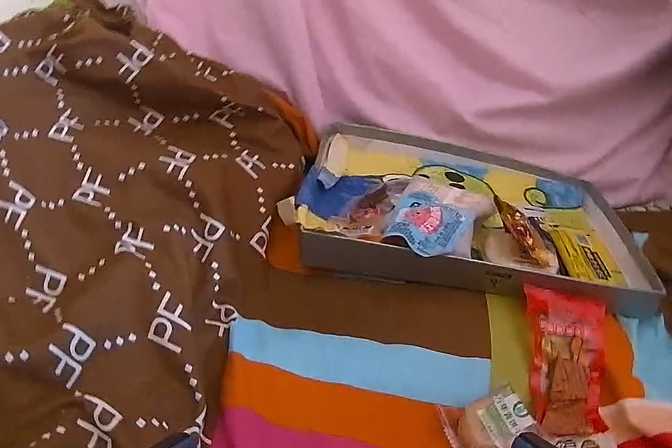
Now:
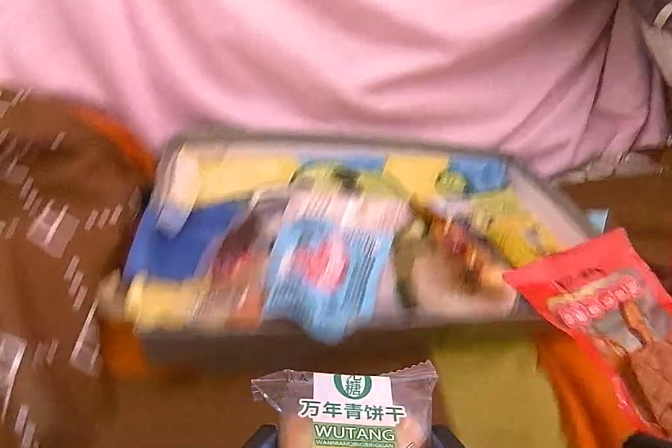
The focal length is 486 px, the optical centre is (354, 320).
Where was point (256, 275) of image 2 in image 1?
[380, 221]
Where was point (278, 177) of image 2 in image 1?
[404, 169]
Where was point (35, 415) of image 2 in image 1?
[221, 270]
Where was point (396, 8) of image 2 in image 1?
[510, 54]
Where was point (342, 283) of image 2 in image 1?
[436, 231]
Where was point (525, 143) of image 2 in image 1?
[600, 175]
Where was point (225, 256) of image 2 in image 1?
[359, 209]
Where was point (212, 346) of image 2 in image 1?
[344, 255]
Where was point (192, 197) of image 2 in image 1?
[341, 169]
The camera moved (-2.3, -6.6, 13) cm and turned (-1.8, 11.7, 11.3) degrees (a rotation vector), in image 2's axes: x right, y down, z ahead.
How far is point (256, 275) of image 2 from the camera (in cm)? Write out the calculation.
Match in image 1: (380, 221)
Lens distortion: small
With the camera's turn undone = (380, 221) rotated by (1.8, -11.7, -11.3) degrees = (259, 210)
Parallax in y = 210 - 275 = -65 px
Pixels from centre = 210 - 320 = -110 px
Depth = (focal length * move down - pixels from centre * move ahead) / parallax = (486 * (-6.6) - (-110) * 13) / (-65) = (-3207.6 - (-1430)) / (-65) = -1777.6 / (-65) = 27.3 cm
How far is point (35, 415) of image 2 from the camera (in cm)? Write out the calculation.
Match in image 1: (221, 270)
Lens distortion: too large to triangulate
Estimated depth ~ 18.7 cm
